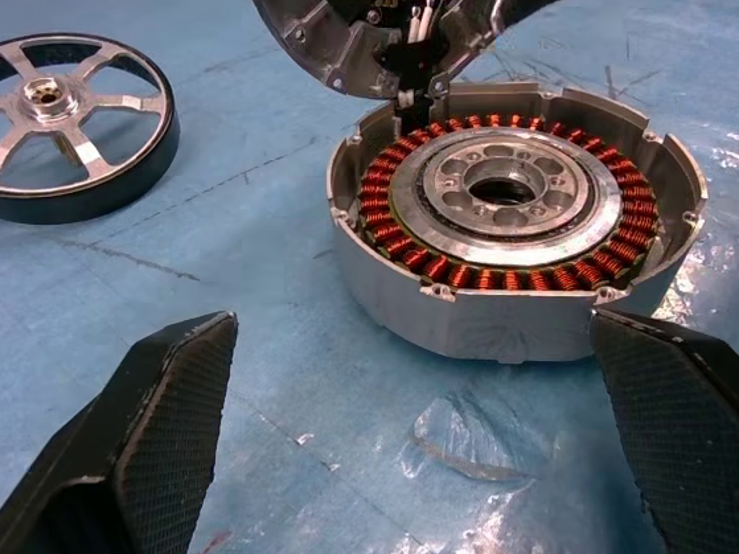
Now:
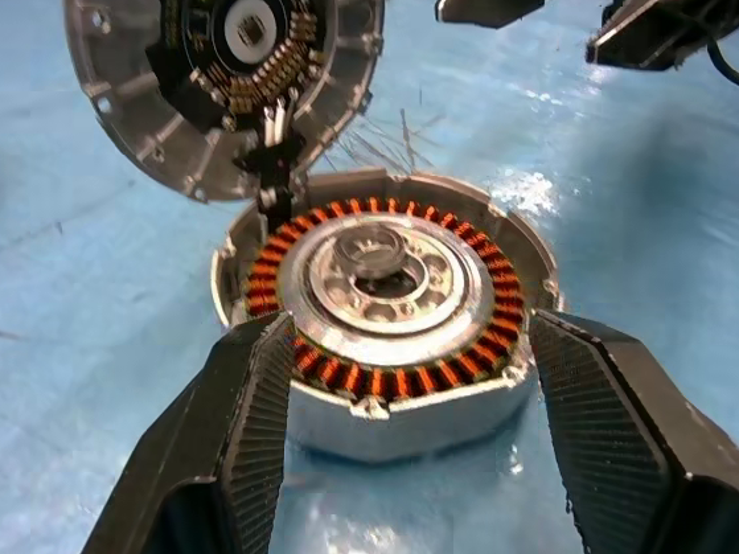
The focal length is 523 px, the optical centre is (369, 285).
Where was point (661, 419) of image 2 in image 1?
on the gripper
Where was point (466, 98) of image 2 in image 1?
[686, 51]
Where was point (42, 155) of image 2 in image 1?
[234, 111]
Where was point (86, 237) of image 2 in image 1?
[269, 189]
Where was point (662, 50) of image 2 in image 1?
out of view
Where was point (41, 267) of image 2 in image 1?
[228, 215]
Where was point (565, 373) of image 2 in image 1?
on the gripper
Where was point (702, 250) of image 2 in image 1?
out of view
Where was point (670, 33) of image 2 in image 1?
out of view
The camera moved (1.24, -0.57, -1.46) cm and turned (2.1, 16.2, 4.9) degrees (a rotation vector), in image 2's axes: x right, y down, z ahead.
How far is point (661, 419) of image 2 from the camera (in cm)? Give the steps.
In image 1: it moves with the camera, so can't triangulate
Depth ≈ 6.5 cm
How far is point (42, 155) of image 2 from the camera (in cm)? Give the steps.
In image 1: (234, 111)
Lens distortion: small
With the camera's turn undone = (234, 111) rotated by (-2.1, -16.2, -4.9) degrees = (46, 132)
Shift in y = 132 - 155 = -23 px
Pixels from centre = 132 - 285 = -153 px
Depth = (focal length * move down - pixels from centre * move ahead) / shift = (523 * (-0.57) - (-153) * (-1.46)) / (-23) = (-298.11 - 223.38) / (-23) = -521.49 / (-23) = 22.7 cm
